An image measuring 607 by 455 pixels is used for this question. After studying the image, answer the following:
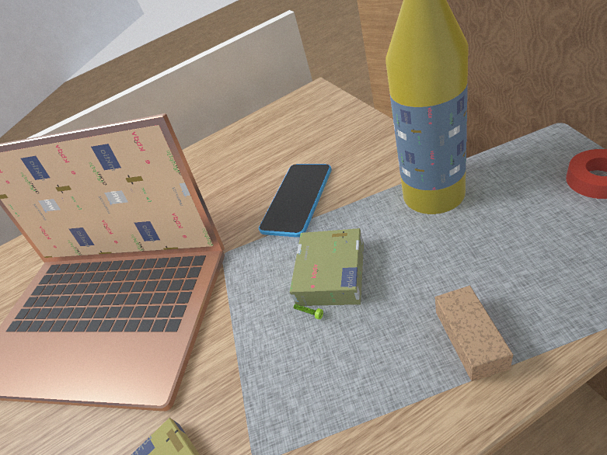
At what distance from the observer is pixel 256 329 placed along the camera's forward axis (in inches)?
17.74

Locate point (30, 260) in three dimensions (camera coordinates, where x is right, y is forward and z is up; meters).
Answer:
(-0.442, 0.657, -0.054)

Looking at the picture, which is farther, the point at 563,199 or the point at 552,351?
the point at 563,199

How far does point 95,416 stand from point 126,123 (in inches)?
12.48

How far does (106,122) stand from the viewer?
2.466 ft

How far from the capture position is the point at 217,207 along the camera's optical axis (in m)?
0.62

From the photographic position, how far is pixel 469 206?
48.9 centimetres

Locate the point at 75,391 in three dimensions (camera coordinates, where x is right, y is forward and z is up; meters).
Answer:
(-0.250, 0.444, -0.180)

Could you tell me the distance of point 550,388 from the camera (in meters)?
0.34

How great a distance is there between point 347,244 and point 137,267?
29.4 centimetres

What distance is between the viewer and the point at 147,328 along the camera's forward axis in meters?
0.48

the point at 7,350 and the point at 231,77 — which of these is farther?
the point at 231,77

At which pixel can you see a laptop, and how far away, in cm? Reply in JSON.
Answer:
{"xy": [104, 266], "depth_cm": 57.5}

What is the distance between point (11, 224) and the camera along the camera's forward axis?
773 millimetres

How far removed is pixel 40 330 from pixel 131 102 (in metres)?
0.43

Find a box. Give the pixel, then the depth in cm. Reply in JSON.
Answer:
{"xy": [328, 268], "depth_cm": 44.4}

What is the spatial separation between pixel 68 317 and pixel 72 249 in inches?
4.42

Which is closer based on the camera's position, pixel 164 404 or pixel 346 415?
pixel 346 415

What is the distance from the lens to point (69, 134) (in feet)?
1.55
